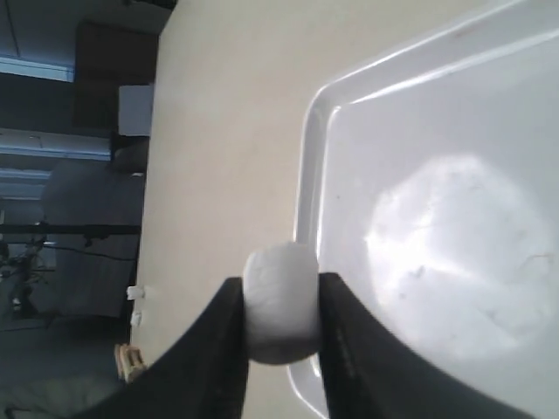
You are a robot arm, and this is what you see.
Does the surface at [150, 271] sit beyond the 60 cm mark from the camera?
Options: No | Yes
Yes
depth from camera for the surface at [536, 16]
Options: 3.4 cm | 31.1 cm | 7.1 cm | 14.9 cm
14.9 cm
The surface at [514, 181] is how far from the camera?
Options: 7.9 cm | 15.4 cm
15.4 cm
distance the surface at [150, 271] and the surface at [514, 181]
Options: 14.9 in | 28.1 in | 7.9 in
28.1 in
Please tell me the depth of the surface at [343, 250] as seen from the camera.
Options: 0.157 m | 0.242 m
0.242 m
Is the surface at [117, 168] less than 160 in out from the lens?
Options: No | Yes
Yes
